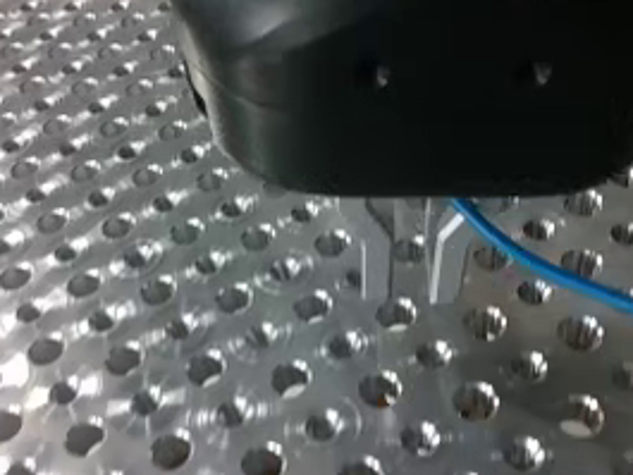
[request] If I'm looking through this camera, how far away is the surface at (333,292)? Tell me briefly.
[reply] Roughly 17.3 cm.
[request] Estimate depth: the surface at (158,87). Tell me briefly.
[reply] 24.3 cm.
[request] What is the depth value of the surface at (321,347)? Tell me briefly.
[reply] It's roughly 16.3 cm from the lens.
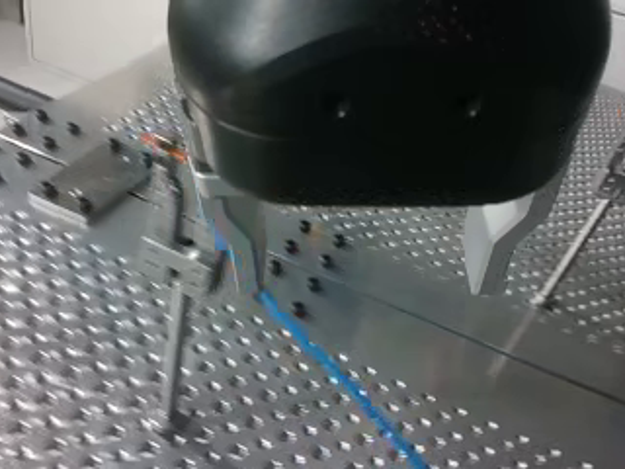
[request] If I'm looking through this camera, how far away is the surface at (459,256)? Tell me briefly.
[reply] Roughly 49.6 cm.
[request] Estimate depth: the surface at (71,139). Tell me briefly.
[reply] 49.9 cm.
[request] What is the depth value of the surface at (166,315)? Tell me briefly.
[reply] It's roughly 37.4 cm from the lens.
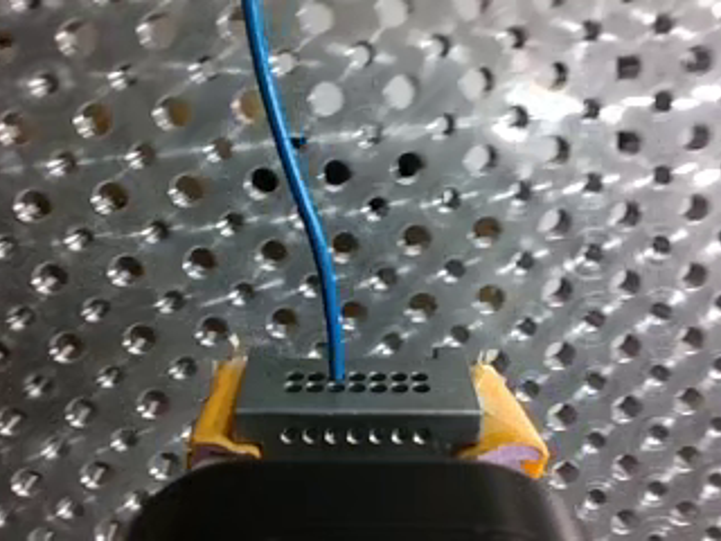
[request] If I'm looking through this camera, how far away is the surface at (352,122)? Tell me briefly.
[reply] Roughly 18.1 cm.
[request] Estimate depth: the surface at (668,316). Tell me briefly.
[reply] 20.4 cm.
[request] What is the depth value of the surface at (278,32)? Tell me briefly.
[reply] It's roughly 17.4 cm from the lens.
